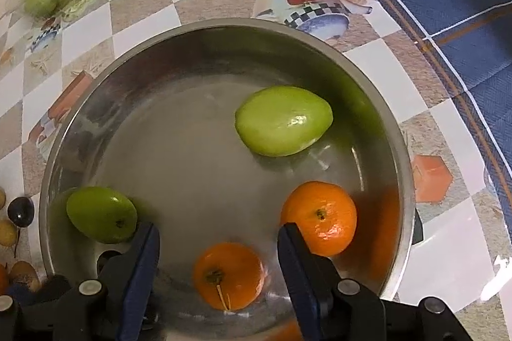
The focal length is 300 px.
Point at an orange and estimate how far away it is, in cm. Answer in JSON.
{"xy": [229, 275], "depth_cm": 14.1}
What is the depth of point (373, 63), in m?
0.18
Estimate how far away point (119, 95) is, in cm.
21.6
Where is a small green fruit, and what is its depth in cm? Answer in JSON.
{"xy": [102, 214], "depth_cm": 17.6}
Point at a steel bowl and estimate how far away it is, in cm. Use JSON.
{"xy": [60, 140], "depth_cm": 20.5}
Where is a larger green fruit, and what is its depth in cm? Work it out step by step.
Position in the image: (283, 121)
Endpoints: (239, 138), (326, 101)
Size in pixels = sqrt((326 - 239)^2 + (138 - 101)^2) = 95 px
Real size: about 5.2 cm
Distance from the camera = focal length * real size / size in pixels = 300 * 5.2 / 95 = 16.4 cm
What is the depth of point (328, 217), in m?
0.13
